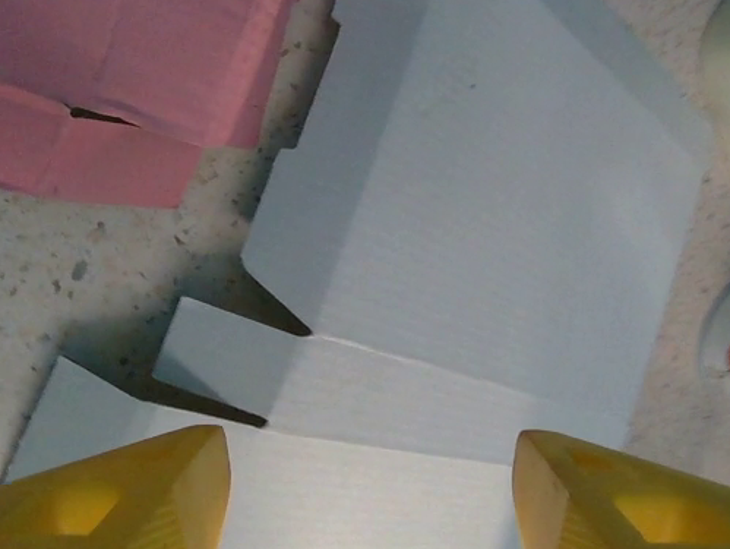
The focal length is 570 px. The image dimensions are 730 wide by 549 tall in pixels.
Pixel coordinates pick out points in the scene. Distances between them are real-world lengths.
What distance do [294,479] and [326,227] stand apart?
0.076 m

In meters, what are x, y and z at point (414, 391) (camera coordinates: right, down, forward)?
(0.017, 0.039, 0.192)

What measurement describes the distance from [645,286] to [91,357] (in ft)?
0.842

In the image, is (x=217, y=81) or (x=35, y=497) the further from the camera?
(x=217, y=81)

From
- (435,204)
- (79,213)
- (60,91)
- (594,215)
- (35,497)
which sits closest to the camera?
(35,497)

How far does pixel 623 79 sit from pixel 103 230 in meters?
0.219

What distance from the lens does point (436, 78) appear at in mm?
191

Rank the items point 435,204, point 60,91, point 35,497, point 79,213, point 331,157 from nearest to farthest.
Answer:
point 35,497 → point 60,91 → point 79,213 → point 331,157 → point 435,204

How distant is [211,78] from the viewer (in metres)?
0.132

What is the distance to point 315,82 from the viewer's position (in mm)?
170

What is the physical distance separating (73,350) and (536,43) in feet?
0.622

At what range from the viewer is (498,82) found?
20.7 cm

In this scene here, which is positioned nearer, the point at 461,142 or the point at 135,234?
the point at 135,234

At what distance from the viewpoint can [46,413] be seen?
0.152 metres

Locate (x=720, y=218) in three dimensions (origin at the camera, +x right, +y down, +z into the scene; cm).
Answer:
(20.4, -3.2, 32.4)

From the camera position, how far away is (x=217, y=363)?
0.160m

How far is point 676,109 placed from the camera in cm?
27.2

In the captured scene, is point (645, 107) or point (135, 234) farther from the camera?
point (645, 107)

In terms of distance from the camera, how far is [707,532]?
6.7 cm

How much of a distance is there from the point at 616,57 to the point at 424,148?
0.112m

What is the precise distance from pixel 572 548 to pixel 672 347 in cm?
30.4

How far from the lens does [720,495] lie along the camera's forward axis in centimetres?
6.9

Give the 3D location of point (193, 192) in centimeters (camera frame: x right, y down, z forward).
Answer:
(-4.8, -2.3, 15.9)
